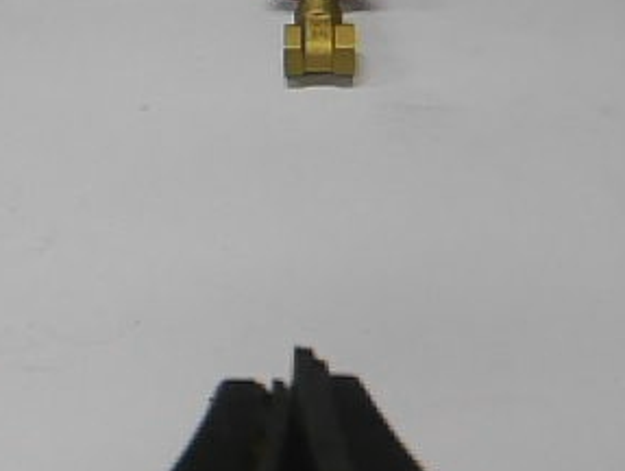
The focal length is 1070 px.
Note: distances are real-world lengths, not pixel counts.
Query: Measure pixel [556, 18] to pixel [9, 25], straight line.
Result: About 27.4 centimetres.
Query: Depth to pixel [70, 404], please.
Result: Roughly 38.8 centimetres from the viewpoint.
Query: Does the camera see pixel [303, 258] from a shorter distance than pixel [9, 25]? (Y/N)
Result: Y
Query: What's the camera depth reading for pixel [556, 18]?
Result: I'd estimate 53.2 centimetres.
Query: Depth of pixel [384, 134] from the viewer?
Result: Approximately 48.0 centimetres.
Query: Estimate the real-world distance between pixel [70, 404] and pixel [384, 134].
Result: ~18.5 centimetres
Query: What is the direct line distance between pixel [303, 258] and pixel [275, 166]?
Result: Estimated: 5.4 centimetres.
